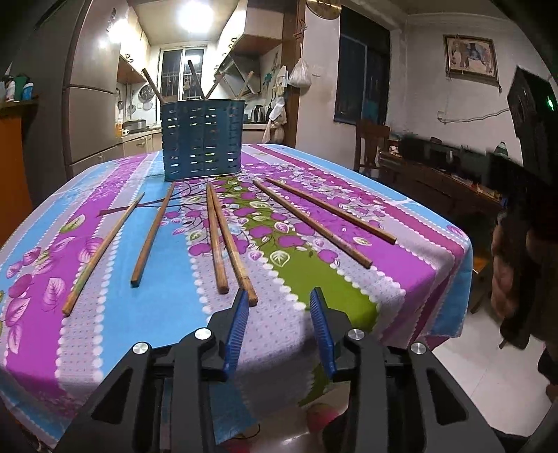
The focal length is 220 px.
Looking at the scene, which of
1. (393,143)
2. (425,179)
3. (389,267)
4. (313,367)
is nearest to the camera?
(313,367)

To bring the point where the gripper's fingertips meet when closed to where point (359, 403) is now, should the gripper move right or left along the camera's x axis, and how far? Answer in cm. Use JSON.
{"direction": "right", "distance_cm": 2.3}

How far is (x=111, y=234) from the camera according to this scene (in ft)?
0.578

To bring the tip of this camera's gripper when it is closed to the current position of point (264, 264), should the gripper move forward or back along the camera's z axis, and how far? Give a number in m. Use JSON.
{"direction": "forward", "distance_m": 0.035}

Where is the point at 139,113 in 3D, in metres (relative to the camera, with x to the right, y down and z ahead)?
(-2.168, -1.937, 2.426)

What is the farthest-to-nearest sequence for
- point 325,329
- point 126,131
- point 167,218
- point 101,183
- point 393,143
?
1. point 126,131
2. point 393,143
3. point 101,183
4. point 167,218
5. point 325,329

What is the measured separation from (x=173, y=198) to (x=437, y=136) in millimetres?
2336

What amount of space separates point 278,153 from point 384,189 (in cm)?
34.6

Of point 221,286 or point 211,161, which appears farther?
point 211,161

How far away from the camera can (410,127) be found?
5.866ft

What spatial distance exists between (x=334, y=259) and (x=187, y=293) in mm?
119

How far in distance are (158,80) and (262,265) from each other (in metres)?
3.863

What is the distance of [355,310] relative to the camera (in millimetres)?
129

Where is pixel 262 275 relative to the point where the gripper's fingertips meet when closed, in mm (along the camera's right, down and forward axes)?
(-11, -7, 23)

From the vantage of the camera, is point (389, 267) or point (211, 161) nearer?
point (389, 267)

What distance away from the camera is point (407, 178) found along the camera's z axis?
3.213ft

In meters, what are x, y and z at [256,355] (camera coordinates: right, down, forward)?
(-0.011, 0.061, 0.099)

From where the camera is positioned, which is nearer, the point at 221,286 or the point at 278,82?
the point at 221,286

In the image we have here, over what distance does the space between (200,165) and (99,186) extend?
230 mm

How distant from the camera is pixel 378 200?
32.1cm

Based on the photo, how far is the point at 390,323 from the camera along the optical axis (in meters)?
0.150

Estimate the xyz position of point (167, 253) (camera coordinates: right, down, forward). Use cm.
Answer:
(-9.4, 1.4, 16.5)

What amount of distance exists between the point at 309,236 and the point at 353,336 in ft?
0.457

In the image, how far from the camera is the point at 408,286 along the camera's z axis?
15.0cm

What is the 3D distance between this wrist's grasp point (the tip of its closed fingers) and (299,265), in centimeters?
4.3

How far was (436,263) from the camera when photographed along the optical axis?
179 mm

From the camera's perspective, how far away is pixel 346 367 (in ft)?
0.198
